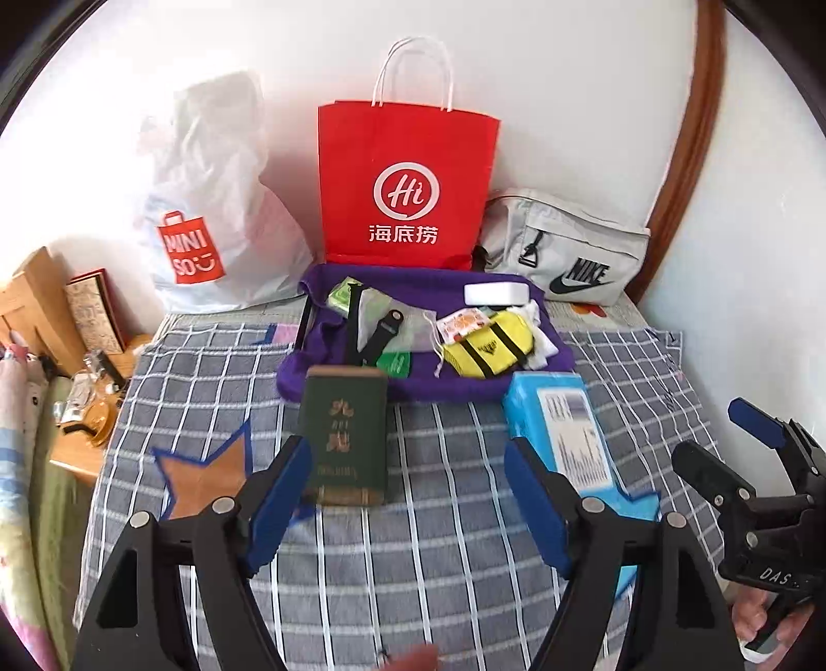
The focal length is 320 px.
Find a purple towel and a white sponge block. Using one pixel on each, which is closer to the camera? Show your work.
Purple towel: at (424, 385), depth ≈ 33.1 cm
White sponge block: at (495, 295), depth ≈ 40.4 cm
Comparison: 33.1 < 40.4
Closer to the camera: purple towel
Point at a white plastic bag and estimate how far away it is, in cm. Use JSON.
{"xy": [206, 217], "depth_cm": 27.4}
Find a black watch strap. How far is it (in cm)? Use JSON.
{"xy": [379, 336], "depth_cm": 38.9}
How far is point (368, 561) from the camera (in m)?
0.24
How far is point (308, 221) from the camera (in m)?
0.48
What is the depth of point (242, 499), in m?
0.07
